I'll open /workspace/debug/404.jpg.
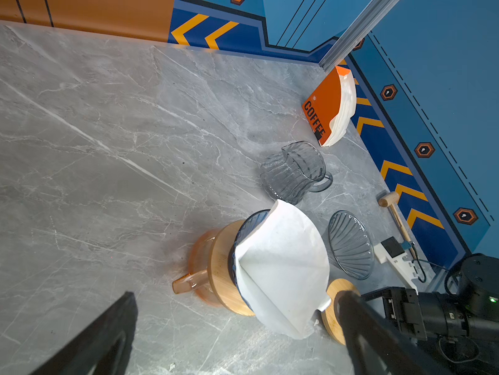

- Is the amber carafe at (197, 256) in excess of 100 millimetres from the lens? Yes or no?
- yes
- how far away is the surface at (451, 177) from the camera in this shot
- 616 millimetres
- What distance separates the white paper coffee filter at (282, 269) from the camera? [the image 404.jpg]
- 234 millimetres
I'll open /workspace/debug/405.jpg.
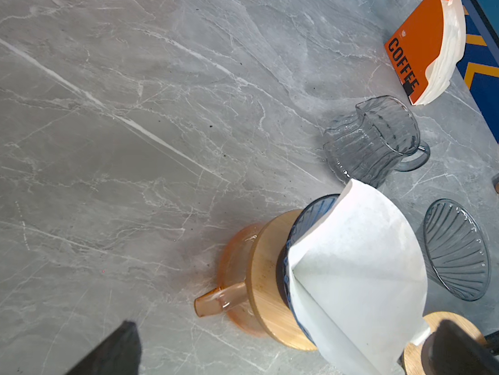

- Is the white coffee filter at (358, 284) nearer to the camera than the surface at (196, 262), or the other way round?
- the white coffee filter at (358, 284)
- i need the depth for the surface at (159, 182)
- 328 millimetres
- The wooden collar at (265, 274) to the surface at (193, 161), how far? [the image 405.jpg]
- 163 millimetres
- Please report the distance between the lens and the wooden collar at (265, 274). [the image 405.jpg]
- 228 millimetres
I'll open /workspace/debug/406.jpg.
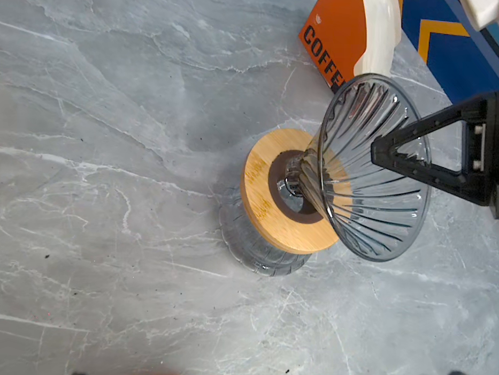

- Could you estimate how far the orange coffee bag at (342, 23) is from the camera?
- 429 millimetres
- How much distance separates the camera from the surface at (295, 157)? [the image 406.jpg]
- 300 millimetres
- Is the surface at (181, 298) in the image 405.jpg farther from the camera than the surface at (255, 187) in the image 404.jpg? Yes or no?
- no
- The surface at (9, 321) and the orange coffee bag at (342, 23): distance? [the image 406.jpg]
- 432 millimetres
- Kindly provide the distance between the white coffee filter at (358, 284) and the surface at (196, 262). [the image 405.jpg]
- 164 millimetres
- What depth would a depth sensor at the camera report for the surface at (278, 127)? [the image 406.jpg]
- 441 millimetres
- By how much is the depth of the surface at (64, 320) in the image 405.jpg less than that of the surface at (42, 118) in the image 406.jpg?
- 73 millimetres
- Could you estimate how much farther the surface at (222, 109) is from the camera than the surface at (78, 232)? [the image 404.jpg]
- 194 millimetres
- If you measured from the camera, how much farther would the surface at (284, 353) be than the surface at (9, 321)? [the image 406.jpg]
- 65 millimetres
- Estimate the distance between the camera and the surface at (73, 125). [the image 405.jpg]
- 316 millimetres
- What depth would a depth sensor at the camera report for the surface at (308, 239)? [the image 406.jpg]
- 280 millimetres
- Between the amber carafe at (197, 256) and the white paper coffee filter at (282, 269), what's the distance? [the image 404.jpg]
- 131 millimetres
